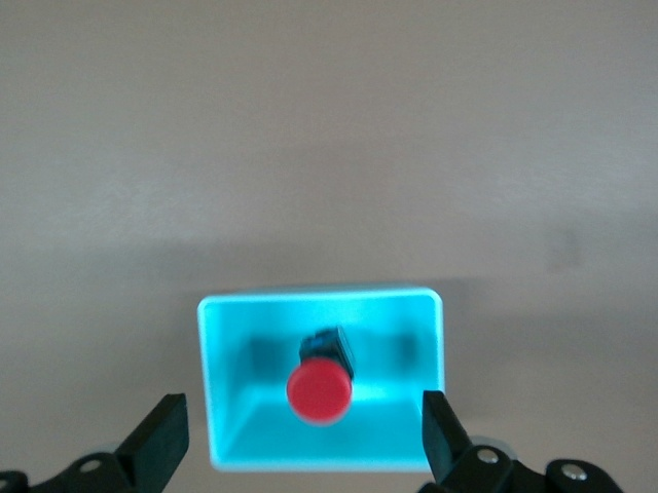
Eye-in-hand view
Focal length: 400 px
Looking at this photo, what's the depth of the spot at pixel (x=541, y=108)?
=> Its depth is about 27.6cm.
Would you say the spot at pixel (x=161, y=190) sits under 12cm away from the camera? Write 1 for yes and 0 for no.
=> 0
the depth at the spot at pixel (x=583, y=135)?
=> Estimated at 27.5cm.
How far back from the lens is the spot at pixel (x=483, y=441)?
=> About 30.2cm.
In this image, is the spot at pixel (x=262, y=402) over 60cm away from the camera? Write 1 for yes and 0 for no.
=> 0
